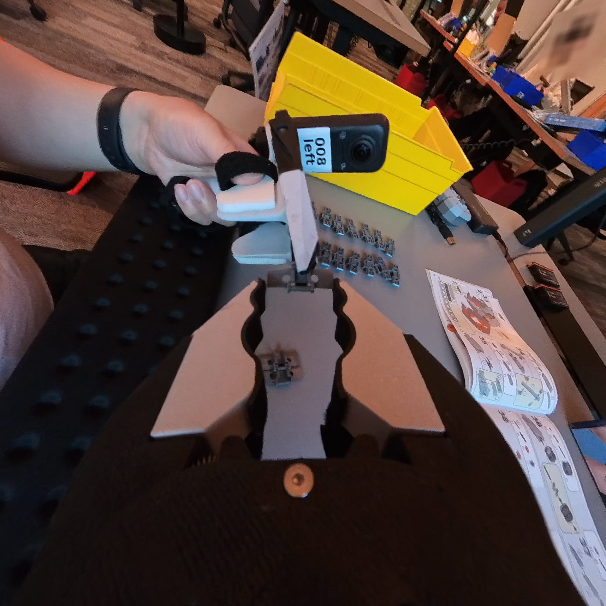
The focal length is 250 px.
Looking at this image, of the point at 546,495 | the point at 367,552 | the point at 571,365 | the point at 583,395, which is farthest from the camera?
the point at 571,365

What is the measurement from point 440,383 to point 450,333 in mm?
276

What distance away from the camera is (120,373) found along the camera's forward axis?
159 millimetres

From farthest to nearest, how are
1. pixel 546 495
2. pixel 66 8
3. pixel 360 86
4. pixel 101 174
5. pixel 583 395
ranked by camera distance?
pixel 66 8, pixel 101 174, pixel 360 86, pixel 583 395, pixel 546 495

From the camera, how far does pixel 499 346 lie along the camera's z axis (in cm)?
31.4

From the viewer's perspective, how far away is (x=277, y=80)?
0.412m

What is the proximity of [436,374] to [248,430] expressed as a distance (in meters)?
0.059

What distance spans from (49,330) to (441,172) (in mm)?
466

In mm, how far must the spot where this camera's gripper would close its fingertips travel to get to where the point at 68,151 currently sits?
242

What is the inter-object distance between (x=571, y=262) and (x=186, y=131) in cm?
383.0

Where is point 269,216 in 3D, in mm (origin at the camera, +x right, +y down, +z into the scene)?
(-21, -53, 155)

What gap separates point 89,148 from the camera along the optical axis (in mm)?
215

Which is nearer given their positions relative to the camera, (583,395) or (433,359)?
(433,359)

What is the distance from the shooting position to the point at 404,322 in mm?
303

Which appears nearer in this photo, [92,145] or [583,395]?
[92,145]

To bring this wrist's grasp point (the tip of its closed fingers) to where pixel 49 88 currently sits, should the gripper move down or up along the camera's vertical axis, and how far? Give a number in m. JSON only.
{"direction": "up", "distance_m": 0.156}

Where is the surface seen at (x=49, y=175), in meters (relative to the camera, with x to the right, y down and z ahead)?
(-0.332, -0.166, 0.333)

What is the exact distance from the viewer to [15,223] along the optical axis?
0.899 metres

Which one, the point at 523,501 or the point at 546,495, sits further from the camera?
the point at 546,495

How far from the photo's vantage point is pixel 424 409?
6.7 cm

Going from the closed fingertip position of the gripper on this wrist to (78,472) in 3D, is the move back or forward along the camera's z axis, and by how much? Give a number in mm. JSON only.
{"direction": "back", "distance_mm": 98}

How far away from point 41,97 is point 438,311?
1.453ft

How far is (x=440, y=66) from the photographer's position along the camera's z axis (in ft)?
9.118

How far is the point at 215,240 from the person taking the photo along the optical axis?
9.53 inches

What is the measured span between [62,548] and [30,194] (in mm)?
1438

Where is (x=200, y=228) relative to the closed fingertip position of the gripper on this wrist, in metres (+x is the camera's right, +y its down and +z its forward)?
(-0.095, -0.057, 0.087)

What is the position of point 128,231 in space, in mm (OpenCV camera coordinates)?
(-145, -60, 212)
